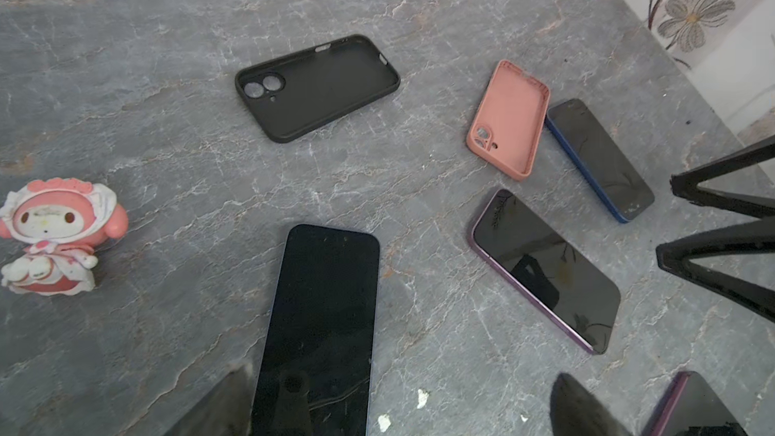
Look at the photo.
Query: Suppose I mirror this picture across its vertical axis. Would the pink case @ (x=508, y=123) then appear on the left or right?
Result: left
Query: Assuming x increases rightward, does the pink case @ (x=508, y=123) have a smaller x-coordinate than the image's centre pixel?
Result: no
